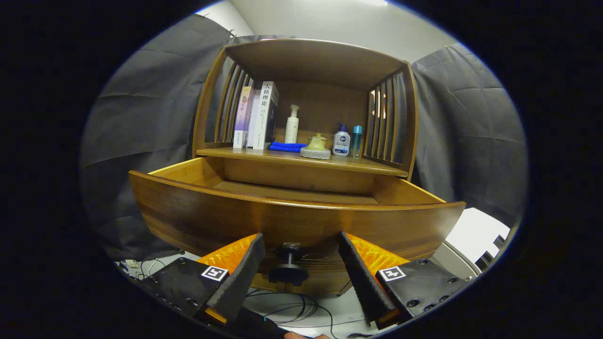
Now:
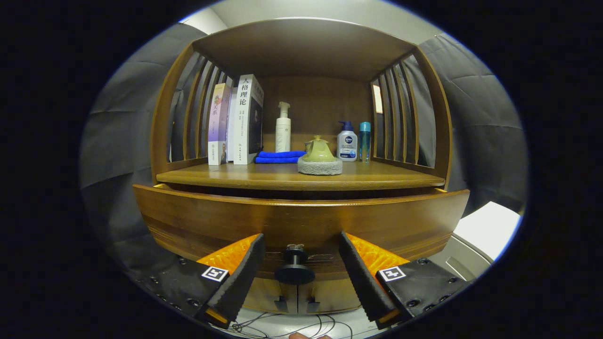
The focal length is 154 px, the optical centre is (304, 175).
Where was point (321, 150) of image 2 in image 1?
[317, 143]
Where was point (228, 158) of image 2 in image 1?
[248, 144]
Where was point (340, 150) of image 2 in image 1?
[335, 146]
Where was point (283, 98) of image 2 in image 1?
[294, 100]
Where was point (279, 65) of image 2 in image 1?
[294, 73]
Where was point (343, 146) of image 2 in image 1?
[338, 143]
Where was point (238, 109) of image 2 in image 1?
[260, 108]
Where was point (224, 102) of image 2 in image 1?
[249, 102]
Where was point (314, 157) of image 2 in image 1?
[311, 147]
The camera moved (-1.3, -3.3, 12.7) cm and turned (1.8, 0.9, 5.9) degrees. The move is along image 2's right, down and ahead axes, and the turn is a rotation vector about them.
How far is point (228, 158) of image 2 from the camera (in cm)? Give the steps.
In image 1: (248, 144)
Lens distortion: too large to triangulate
Depth by eye ≈ 35.7 cm
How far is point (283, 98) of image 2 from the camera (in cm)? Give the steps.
In image 1: (294, 100)
Lens distortion: too large to triangulate
Depth by eye ≈ 47.9 cm
